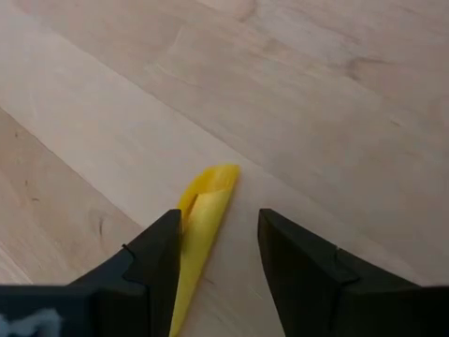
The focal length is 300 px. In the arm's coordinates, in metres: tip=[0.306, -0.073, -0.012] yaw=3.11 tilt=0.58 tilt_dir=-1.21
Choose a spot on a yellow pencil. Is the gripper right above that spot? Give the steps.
Yellow pencil: at (202, 220)
Going straight down, the gripper lands at: (219, 220)
Gap right in the image ≈ -0.006 m
Gap up in the image ≈ 0.000 m
Image right, in the arm's axes = (cos(yaw), sin(yaw)) = (cos(3.11), sin(3.11)) = (-1.000, 0.032)
Image up, in the arm's axes = (-sin(yaw), cos(yaw)) = (-0.032, -1.000)
Move = gap right · image right + gap up · image up = -0.006 · (-1.000, 0.032) + 0.000 · (-0.032, -1.000) = (0.006, 0.000) m
Target = tip + move = (0.306, -0.073) + (0.006, 0.000) = (0.312, -0.073) m
Distance to move = √(0.006² + 0.000²) = 0.006 m
Lined up (within 0.02 m)? 0.006 < 0.02, so yes
